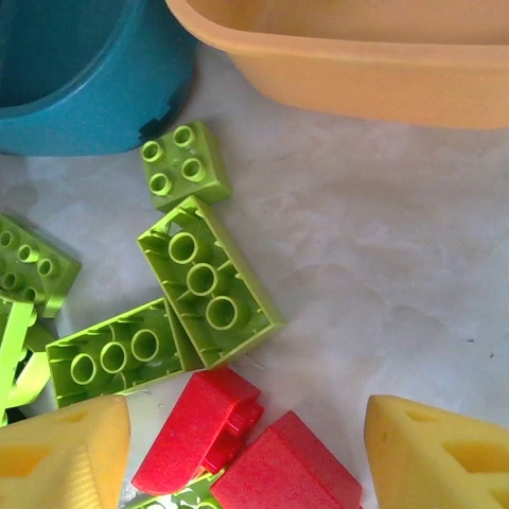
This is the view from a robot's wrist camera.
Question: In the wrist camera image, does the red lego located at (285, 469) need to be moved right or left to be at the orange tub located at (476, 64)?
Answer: right

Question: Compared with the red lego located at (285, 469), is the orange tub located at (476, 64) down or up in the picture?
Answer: up

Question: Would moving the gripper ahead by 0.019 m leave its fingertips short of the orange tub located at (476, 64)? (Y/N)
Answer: Y

